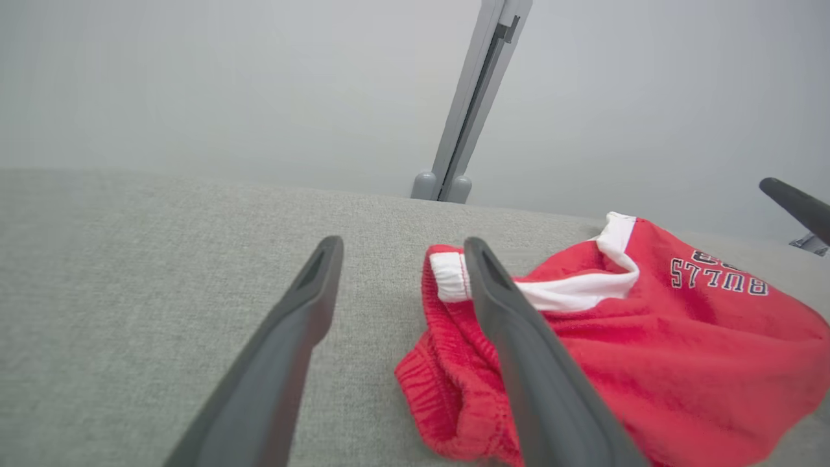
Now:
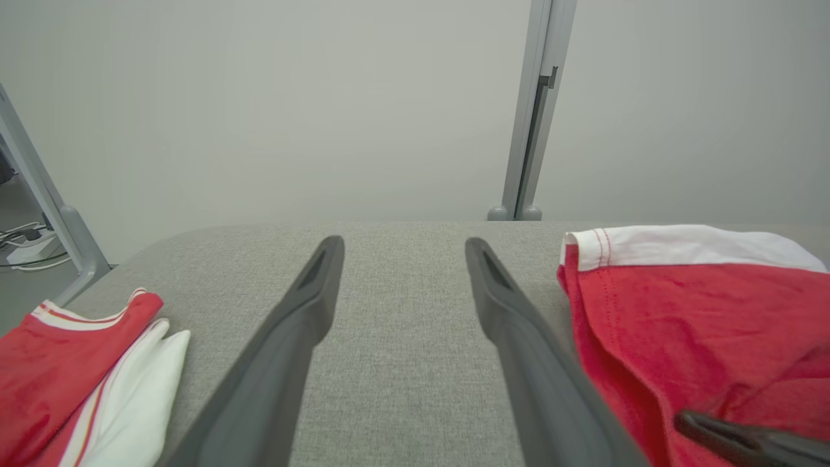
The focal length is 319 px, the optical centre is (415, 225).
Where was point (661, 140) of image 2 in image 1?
[602, 126]
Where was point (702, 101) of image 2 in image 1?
[650, 92]
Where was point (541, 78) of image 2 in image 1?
[498, 27]
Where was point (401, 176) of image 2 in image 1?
[315, 120]
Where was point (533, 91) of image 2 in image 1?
[487, 42]
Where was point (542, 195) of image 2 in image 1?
[475, 165]
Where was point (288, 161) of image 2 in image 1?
[153, 78]
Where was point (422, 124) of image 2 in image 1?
[347, 57]
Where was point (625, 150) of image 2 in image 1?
[566, 131]
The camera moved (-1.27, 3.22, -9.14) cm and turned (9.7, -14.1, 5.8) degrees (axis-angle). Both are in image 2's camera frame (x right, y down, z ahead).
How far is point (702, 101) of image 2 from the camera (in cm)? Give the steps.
Same point in image 1: (650, 92)
Lens distortion: too large to triangulate
Depth ~ 52.8 cm
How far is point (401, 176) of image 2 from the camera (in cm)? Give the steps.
Same point in image 1: (315, 120)
Lens distortion: small
With the camera's turn undone = (315, 120) rotated by (-9.7, 14.1, -5.8) degrees = (392, 187)
Shift in y = 187 - 176 = 11 px
Pixels from centre = 187 - 225 = -38 px
Depth = (focal length * move down - pixels from centre * move ahead) / shift = (319 * 3.22 - (-38) * (-9.14)) / 11 = (1027.18 - 347.32) / 11 = 679.86 / 11 = 61.8 cm
